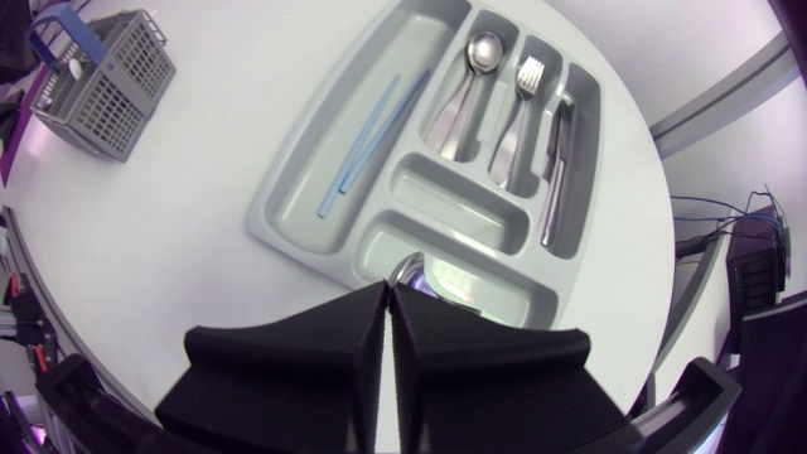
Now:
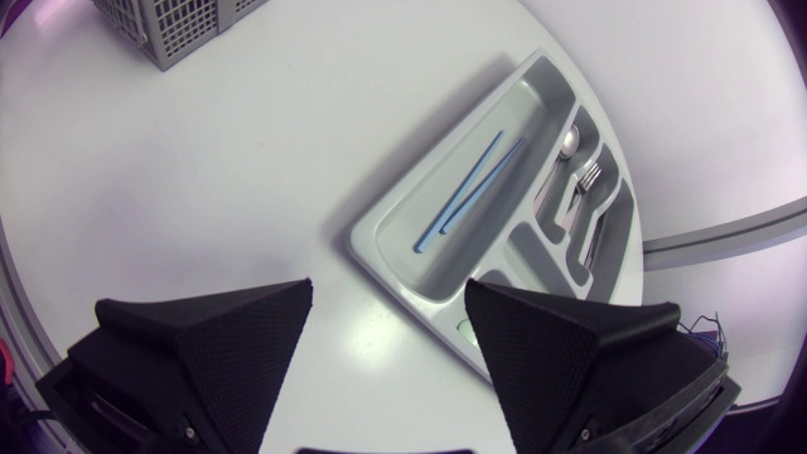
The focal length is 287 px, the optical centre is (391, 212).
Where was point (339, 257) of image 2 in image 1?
[260, 242]
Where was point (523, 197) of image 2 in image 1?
[403, 129]
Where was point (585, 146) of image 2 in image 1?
[509, 48]
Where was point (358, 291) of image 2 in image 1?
[281, 264]
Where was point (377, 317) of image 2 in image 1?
[302, 282]
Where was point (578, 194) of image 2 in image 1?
[522, 101]
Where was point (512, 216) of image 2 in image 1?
[392, 152]
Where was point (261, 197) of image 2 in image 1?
[200, 217]
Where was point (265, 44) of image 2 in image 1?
[180, 108]
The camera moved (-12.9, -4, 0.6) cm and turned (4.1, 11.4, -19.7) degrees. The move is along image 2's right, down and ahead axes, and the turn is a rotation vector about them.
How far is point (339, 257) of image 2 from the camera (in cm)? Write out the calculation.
Same point in image 1: (260, 242)
Lens distortion: too large to triangulate
Depth by eye ≈ 20.3 cm
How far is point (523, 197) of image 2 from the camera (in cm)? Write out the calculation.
Same point in image 1: (403, 129)
Lens distortion: too large to triangulate
Depth by eye ≈ 22.7 cm
